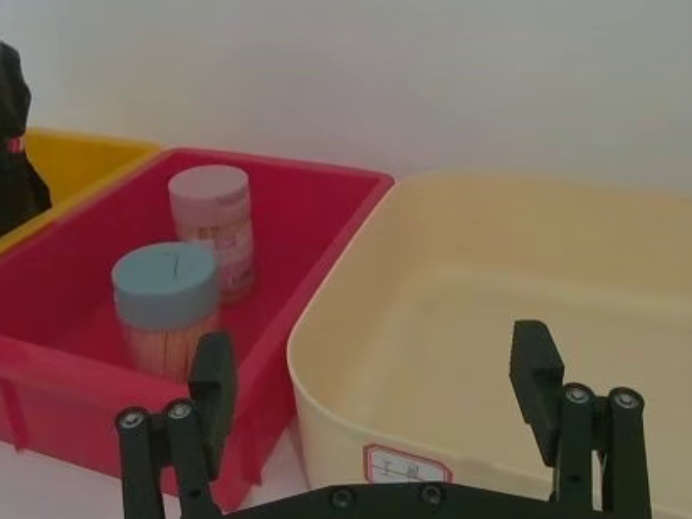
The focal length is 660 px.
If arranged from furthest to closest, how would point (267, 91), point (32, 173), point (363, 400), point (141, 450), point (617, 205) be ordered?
1. point (267, 91)
2. point (32, 173)
3. point (617, 205)
4. point (363, 400)
5. point (141, 450)

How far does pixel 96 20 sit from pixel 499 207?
1.210 feet

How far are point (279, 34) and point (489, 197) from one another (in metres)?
0.21

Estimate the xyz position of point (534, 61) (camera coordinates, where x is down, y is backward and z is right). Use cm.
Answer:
(-13.7, -44.6, 13.1)

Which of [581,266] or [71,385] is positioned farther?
[581,266]

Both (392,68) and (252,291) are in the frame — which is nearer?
(252,291)

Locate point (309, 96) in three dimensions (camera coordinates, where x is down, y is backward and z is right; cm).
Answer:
(-12.9, -51.4, -2.8)

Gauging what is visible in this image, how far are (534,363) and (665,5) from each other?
339 mm

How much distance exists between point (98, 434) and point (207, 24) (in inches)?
13.23

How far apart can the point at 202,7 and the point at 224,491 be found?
37.2cm

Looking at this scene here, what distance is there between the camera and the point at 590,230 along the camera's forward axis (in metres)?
0.43

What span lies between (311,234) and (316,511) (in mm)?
366

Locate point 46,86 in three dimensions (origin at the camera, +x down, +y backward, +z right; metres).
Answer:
(-0.158, -0.590, -0.273)

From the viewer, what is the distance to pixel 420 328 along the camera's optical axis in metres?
0.42

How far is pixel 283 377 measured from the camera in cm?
31.1

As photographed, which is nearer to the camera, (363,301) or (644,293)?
(363,301)

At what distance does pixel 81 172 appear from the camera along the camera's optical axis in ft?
1.70

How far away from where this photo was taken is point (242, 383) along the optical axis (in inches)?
10.85

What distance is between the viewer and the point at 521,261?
454mm

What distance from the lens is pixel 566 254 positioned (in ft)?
1.45

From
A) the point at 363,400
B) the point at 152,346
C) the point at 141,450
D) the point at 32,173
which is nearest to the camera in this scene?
the point at 141,450

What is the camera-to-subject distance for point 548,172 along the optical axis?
0.48 metres

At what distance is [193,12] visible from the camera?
1.672ft
